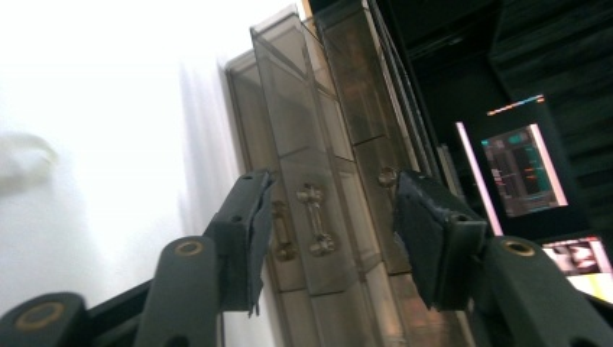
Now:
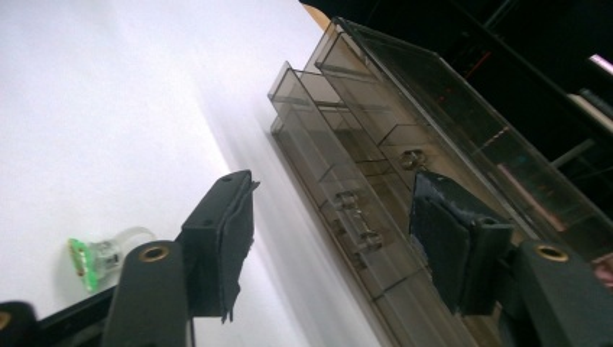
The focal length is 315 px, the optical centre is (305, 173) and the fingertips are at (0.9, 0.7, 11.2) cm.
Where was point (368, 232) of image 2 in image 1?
[324, 235]
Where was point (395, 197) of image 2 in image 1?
[347, 202]
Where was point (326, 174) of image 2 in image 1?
[293, 153]
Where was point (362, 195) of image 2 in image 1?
[324, 191]
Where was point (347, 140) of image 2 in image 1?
[320, 124]
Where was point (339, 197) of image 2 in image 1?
[306, 187]
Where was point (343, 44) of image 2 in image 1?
[361, 21]
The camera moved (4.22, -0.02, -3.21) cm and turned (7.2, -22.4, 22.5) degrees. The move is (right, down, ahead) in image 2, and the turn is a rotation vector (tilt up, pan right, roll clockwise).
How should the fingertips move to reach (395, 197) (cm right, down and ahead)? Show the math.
Match in image 1: (347, 202)
Lens distortion: small
With the camera's turn undone = (347, 202) rotated by (-7.2, 22.4, -22.5) degrees = (504, 201)
Disparity in x = 504 - 395 = 109 px
Pixels from centre = 504 - 305 = 199 px
Depth = (focal length × move right - pixels from centre × move ahead) / disparity = (315 × 4.22 - 199 × (-3.21)) / 109 = (1329.3 - (-638.79)) / 109 = 1968.09 / 109 = 18.1 cm
Right of the camera = (x - centre x) × depth / focal length = (395 - 305) × 18.1 / 315 = 5.2 cm
Down from the camera = (y - centre y) × depth / focal length = (197 - 173) × 18.1 / 315 = 1.4 cm
From the fingertips = (right, down, depth) - fingertips = (5.2, 1.4, 18.1) - (0.9, 0.7, 11.2) = (4.3, 0.7, 6.9) cm
Between the fingers? no
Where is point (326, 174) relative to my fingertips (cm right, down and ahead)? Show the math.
Match in image 1: (293, 153)
Lens distortion: small
With the camera's turn undone = (293, 153) rotated by (-7.2, 22.4, -22.5) degrees = (418, 173)
Disparity in x = 418 - 326 = 92 px
Pixels from centre = 418 - 305 = 113 px
Depth = (focal length × move right - pixels from centre × move ahead) / disparity = (315 × 4.22 - 113 × (-3.21)) / 92 = (1329.3 - (-362.73)) / 92 = 1692.03 / 92 = 18.4 cm
Right of the camera = (x - centre x) × depth / focal length = (326 - 305) × 18.4 / 315 = 1.2 cm
Down from the camera = (y - centre y) × depth / focal length = (174 - 173) × 18.4 / 315 = 0.1 cm
From the fingertips = (right, down, depth) - fingertips = (1.2, 0.1, 18.4) - (0.9, 0.7, 11.2) = (0.3, -0.6, 7.2) cm
Between the fingers? no
